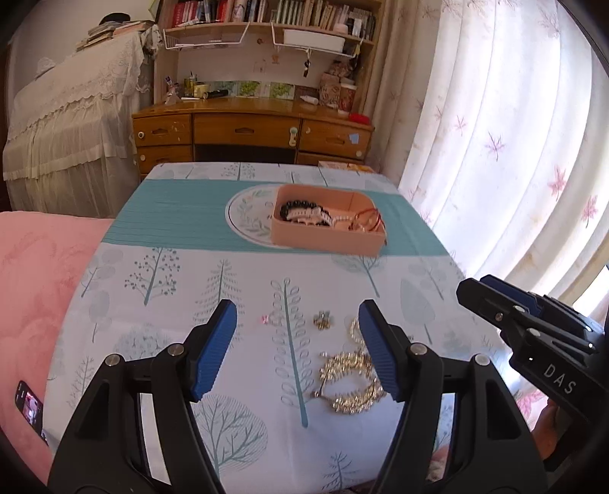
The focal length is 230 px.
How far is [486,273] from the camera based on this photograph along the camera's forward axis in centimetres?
41.2

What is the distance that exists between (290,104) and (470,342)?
1.290 meters

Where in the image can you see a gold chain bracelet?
[352,383]

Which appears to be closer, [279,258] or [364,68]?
[279,258]

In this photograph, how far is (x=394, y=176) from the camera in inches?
36.33

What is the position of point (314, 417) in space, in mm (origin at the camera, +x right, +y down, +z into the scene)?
(15, 176, 181)

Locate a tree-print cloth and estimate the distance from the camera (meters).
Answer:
[160,281], 0.275 meters

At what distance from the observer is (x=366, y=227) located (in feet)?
1.353

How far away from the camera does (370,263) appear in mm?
362

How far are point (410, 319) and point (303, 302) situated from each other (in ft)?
0.495

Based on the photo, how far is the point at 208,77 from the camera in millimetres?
1152

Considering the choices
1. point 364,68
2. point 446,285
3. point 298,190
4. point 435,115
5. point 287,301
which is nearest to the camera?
point 287,301

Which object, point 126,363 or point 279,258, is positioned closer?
point 126,363

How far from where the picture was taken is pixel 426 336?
26.4 centimetres

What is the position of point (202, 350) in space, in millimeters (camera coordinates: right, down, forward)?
(-34, 40, 72)

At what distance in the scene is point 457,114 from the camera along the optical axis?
0.492 meters

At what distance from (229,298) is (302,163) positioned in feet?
3.000

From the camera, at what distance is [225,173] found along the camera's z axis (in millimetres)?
529

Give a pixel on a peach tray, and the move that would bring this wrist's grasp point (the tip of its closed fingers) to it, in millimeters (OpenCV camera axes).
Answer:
(323, 237), offset (37, -37, 219)

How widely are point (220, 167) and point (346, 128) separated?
668mm
